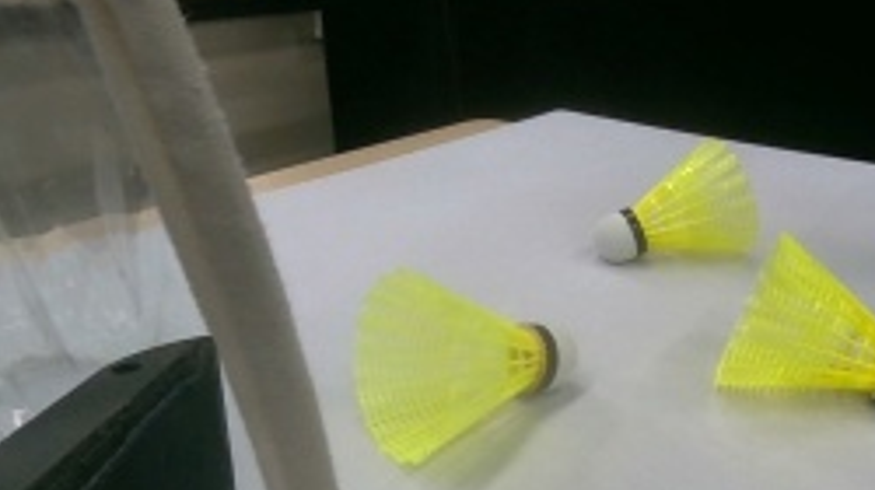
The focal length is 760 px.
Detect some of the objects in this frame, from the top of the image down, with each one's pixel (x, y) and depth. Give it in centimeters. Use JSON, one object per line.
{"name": "yellow shuttlecock", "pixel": [705, 204], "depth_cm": 40.0}
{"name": "yellow shuttlecock", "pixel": [432, 362], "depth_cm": 26.2}

